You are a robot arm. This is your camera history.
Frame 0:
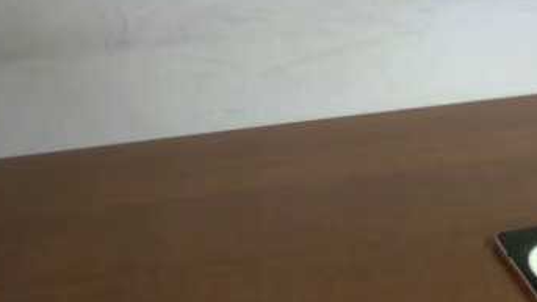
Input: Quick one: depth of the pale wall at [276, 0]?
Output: 0.561 m
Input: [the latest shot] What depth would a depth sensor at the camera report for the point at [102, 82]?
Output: 0.601 m
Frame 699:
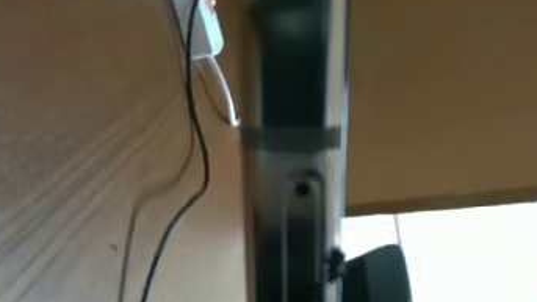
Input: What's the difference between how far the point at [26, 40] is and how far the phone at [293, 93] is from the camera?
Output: 0.214 m
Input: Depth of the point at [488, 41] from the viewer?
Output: 0.766 m
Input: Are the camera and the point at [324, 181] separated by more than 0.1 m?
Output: No
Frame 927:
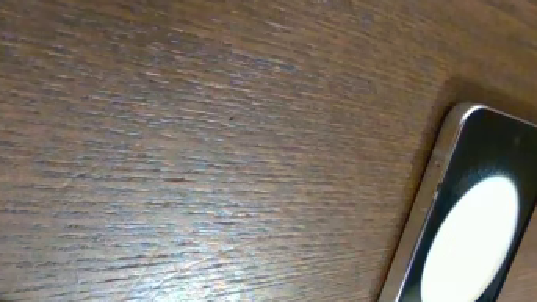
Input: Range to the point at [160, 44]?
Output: 0.094 m
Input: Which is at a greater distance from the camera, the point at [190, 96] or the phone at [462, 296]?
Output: The phone at [462, 296]
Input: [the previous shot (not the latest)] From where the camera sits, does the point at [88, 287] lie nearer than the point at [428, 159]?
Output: Yes
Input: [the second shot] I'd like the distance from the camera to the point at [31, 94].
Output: 0.264 m
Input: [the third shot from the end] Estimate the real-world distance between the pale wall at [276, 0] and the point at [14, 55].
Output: 0.295 m
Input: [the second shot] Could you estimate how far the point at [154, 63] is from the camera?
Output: 0.424 m
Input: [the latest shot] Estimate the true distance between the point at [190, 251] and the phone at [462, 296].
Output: 0.116 m
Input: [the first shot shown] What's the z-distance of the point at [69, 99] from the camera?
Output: 0.610 m
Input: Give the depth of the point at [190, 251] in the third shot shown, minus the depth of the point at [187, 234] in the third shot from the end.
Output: -0.330 m
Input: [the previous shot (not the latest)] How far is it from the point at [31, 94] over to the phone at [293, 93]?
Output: 0.242 m
